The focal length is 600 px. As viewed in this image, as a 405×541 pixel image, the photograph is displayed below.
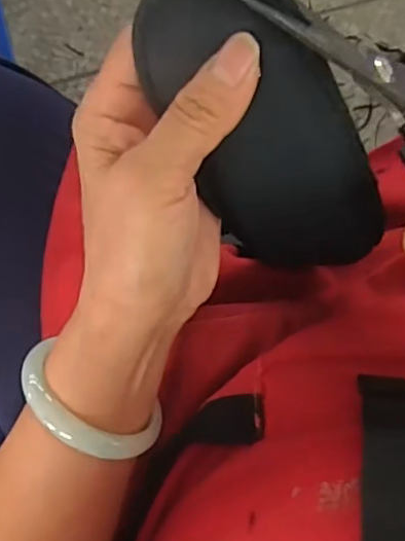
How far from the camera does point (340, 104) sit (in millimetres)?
229

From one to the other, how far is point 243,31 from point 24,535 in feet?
0.752

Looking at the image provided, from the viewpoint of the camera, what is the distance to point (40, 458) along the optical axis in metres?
0.263

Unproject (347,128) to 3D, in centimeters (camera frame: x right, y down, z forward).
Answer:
(5.7, -5.6, 23.5)

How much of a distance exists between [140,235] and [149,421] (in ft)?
0.357

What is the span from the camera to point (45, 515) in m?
0.267

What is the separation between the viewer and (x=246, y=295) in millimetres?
388

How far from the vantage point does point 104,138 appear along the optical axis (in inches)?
8.88

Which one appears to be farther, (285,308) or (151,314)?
(285,308)

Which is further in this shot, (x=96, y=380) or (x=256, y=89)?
(x=96, y=380)

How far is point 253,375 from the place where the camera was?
319 millimetres

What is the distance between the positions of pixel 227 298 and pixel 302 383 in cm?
9.7

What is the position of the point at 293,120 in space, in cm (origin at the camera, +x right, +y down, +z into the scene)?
(3.4, -5.6, 22.5)

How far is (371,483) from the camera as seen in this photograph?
0.760 feet

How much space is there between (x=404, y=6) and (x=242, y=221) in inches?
25.35

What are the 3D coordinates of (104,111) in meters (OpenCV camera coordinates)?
(-0.037, -0.060, 0.228)

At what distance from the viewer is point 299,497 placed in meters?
0.256

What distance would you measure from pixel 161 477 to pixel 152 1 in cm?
23.9

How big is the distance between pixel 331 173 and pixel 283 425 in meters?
0.126

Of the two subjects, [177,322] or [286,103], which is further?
[177,322]

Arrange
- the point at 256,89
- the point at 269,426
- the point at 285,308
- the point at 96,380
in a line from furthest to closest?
the point at 285,308, the point at 269,426, the point at 96,380, the point at 256,89

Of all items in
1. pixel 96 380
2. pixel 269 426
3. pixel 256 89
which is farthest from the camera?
pixel 269 426

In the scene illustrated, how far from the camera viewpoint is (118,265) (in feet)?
0.727
